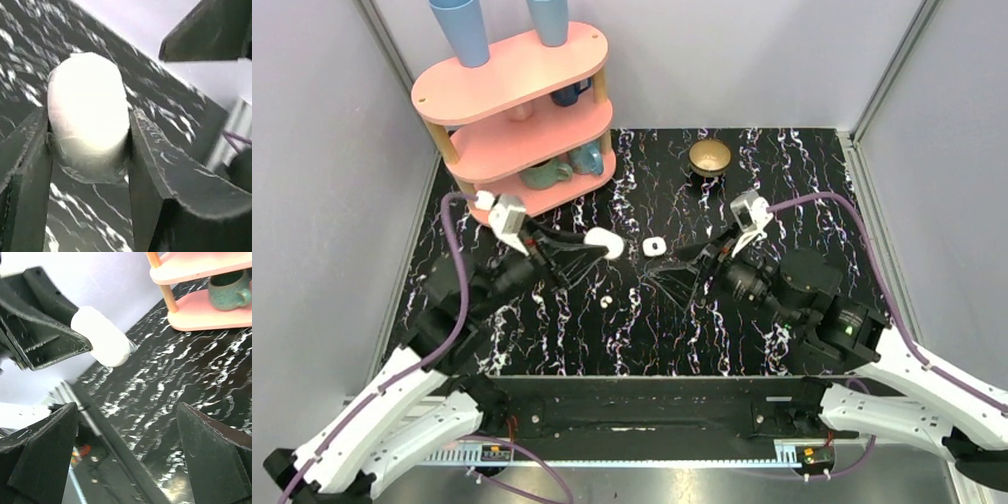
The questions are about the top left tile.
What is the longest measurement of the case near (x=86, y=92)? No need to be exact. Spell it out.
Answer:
four centimetres
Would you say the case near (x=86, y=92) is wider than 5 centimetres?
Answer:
no
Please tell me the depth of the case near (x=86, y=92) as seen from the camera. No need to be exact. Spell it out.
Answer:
twelve centimetres
